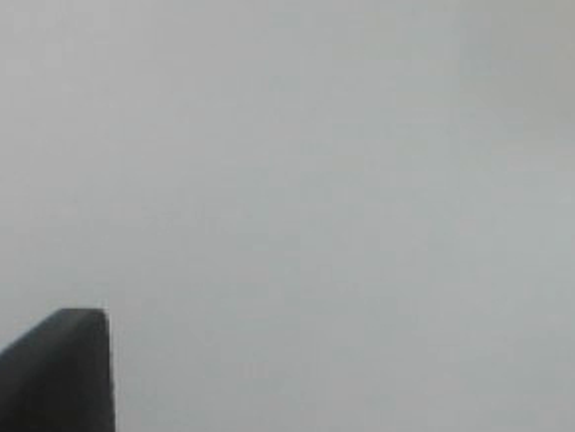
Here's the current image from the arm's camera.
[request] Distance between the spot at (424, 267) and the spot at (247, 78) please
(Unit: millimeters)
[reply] About 135 mm, straight-line.
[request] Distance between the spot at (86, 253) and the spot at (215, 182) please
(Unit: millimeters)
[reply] About 63 mm, straight-line.
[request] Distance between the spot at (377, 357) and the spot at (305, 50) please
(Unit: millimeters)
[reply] About 172 mm, straight-line.
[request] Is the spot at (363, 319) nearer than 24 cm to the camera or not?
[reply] No.
